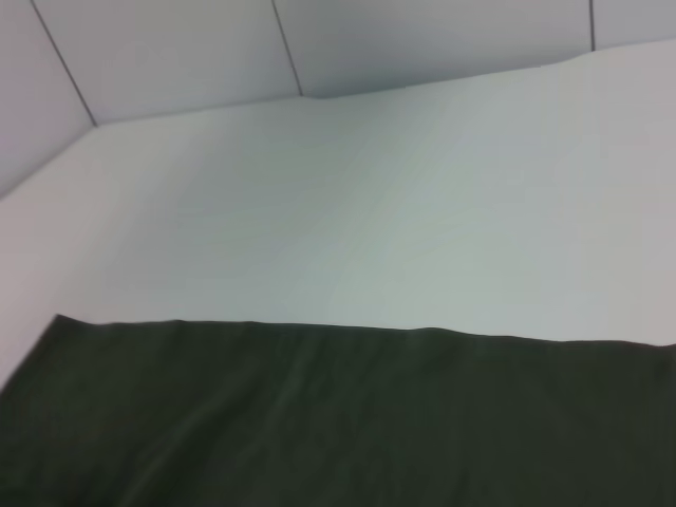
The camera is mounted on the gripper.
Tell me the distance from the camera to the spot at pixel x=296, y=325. approx. 53.7 cm
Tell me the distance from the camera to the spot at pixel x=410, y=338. approx. 48.8 cm
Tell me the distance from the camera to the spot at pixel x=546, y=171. approx. 65.1 cm
